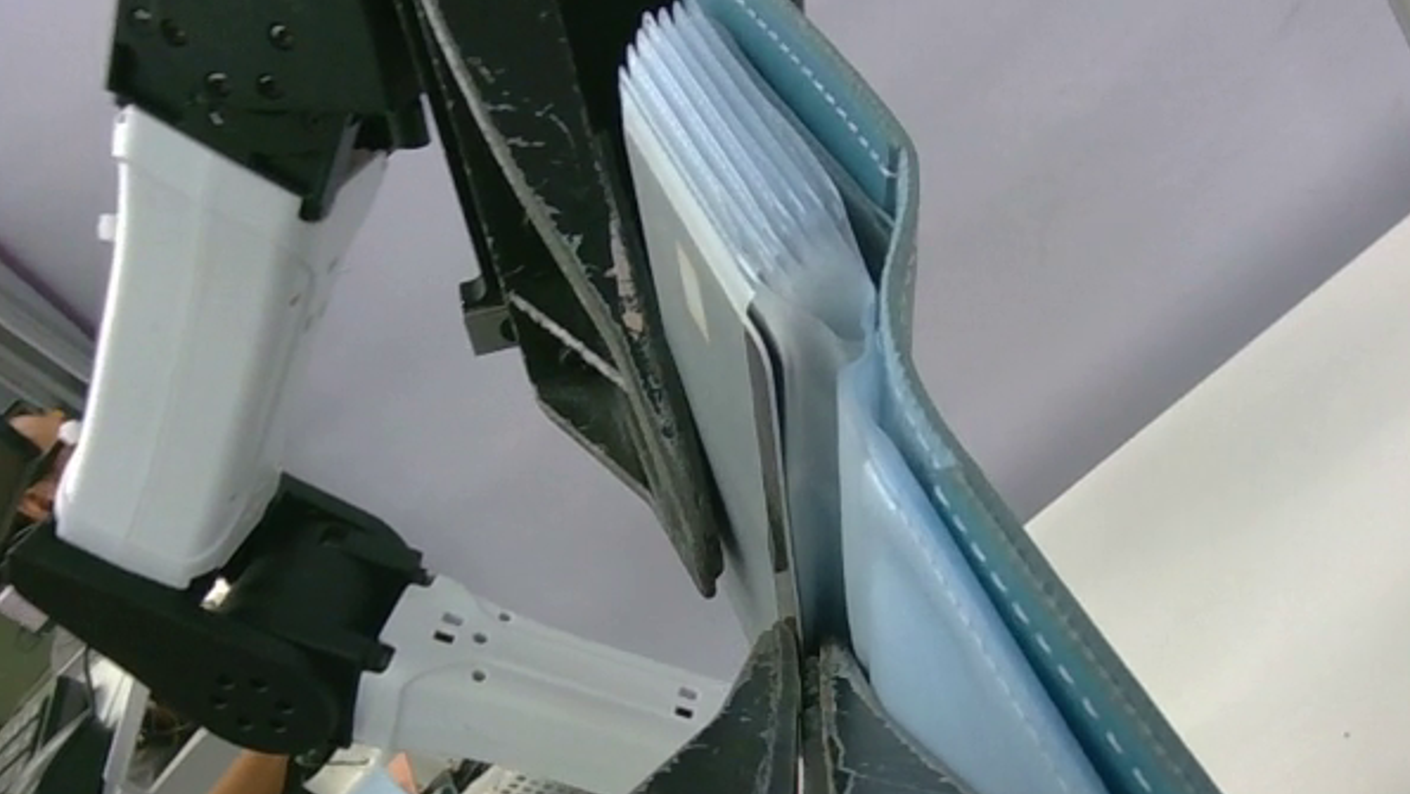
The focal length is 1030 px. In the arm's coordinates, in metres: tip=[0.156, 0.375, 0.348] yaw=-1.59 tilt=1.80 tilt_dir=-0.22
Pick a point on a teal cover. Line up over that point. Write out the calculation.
Teal cover: at (1001, 591)
Going straight down, the gripper lands: below the picture
Offset right in the picture ≈ 0.038 m
Offset up in the picture ≈ -0.030 m (measured parallel to the ground, though from here the point appears above the landing spot)
Picture right, in the arm's axes = (cos(yaw), sin(yaw)) = (cos(-1.59), sin(-1.59)) = (-0.019, -1.000)
Picture up, in the arm's axes = (-sin(yaw), cos(yaw)) = (1.000, -0.019)
Move = offset right × picture right + offset up × picture up = 0.038 × (-0.019, -1.000) + (-0.030) × (1.000, -0.019) = (-0.031, -0.037) m
New position = tip + move = (0.156, 0.375) + (-0.031, -0.037) = (0.125, 0.338) m
Distance to move = √((-0.031)² + (-0.037)²) = 0.048 m
Lined up before moving (within 0.02 m)? 0.048 ≥ 0.02, so no
